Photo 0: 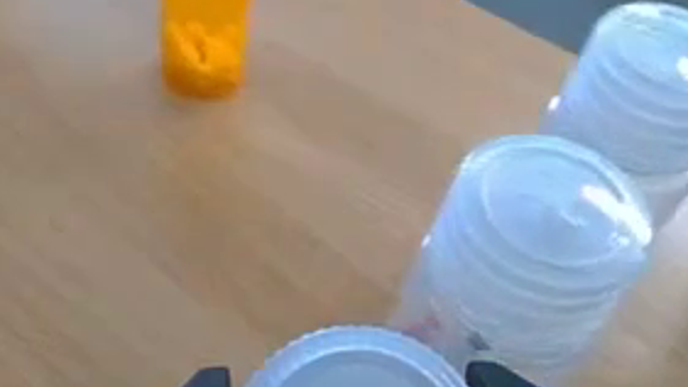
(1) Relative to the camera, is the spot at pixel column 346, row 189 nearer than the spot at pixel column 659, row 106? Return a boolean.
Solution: False
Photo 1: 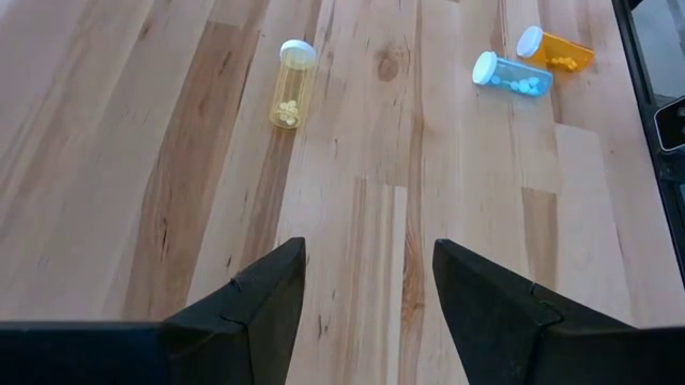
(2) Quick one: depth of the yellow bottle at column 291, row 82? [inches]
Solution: 10.6 inches.
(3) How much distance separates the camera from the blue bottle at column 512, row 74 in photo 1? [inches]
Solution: 11.5 inches.
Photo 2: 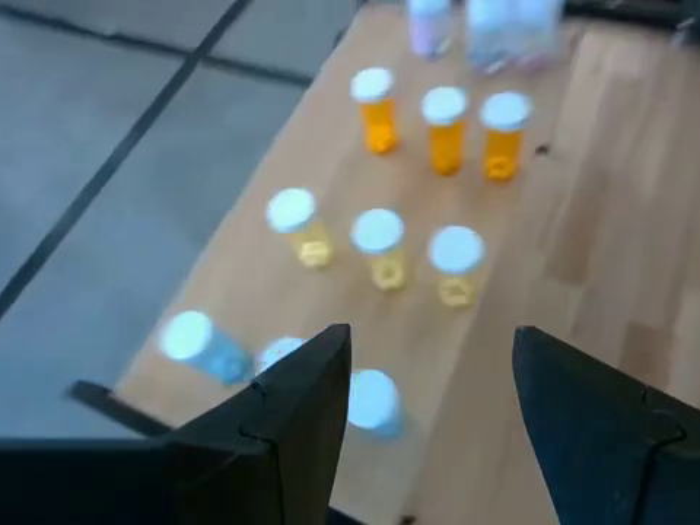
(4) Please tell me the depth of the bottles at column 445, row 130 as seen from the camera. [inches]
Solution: 11.7 inches.
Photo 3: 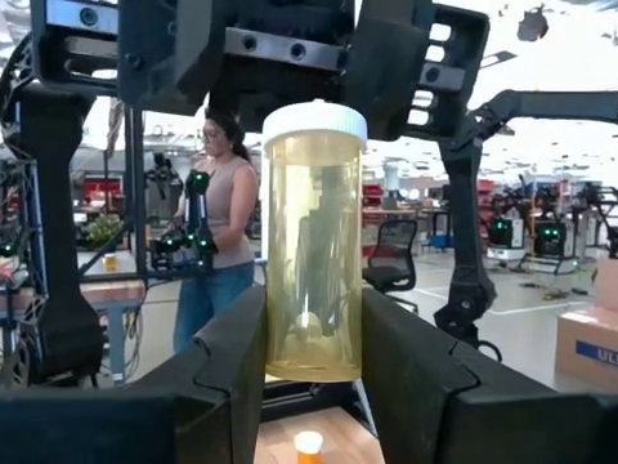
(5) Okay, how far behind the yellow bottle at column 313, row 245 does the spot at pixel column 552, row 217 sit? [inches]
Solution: 202.1 inches.
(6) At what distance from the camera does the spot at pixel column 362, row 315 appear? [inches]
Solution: 3.8 inches.
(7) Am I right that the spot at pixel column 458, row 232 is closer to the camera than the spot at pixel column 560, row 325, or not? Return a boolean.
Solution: True
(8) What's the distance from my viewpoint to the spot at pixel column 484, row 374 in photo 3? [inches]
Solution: 2.6 inches.
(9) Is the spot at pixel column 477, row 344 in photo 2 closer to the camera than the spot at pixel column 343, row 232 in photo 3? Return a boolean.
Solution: False
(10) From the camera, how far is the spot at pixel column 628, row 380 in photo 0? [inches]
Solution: 7.1 inches.
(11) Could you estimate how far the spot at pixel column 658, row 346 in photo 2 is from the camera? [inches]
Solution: 15.2 inches.
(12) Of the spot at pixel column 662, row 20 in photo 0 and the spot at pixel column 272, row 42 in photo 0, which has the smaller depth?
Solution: The spot at pixel column 662, row 20 in photo 0.
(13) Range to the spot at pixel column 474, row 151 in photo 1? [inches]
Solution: 10.9 inches.
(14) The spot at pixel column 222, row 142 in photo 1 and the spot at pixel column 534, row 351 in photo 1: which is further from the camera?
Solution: The spot at pixel column 222, row 142 in photo 1.
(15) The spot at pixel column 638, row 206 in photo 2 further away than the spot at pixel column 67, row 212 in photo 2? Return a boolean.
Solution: False
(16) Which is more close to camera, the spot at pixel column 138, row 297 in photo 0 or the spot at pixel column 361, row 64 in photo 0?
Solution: The spot at pixel column 138, row 297 in photo 0.
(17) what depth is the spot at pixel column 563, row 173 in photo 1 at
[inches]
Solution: 11.2 inches.
